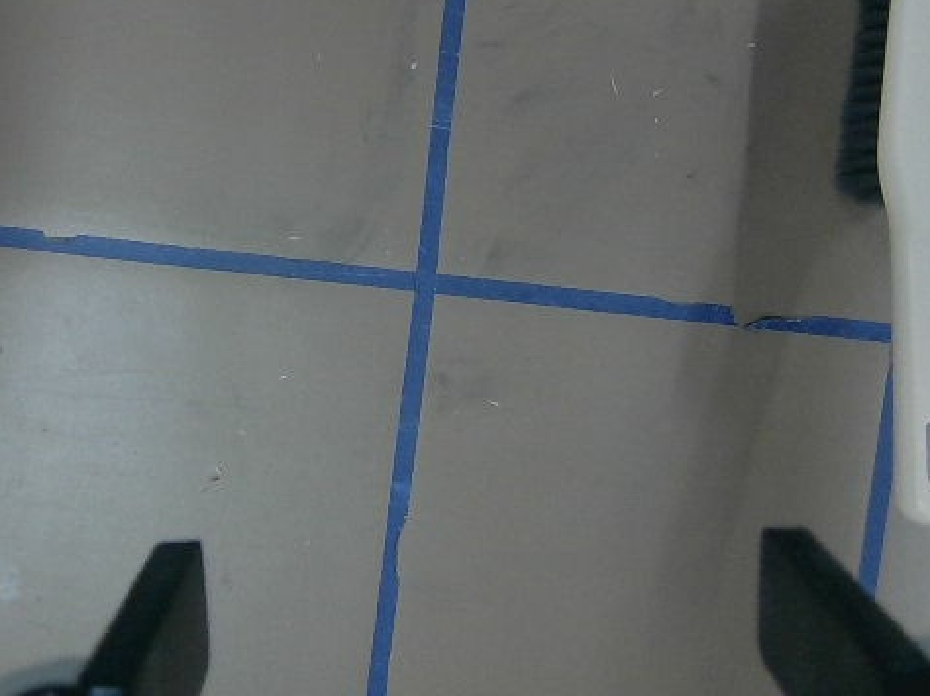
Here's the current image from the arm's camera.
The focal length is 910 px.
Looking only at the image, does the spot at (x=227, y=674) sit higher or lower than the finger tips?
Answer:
lower
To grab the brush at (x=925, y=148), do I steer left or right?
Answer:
right
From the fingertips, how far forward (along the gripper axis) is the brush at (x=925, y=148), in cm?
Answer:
24.7 cm
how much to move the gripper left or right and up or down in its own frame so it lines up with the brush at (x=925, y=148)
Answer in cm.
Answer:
right 21.1 cm and up 6.8 cm
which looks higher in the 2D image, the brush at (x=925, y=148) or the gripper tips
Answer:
the brush at (x=925, y=148)
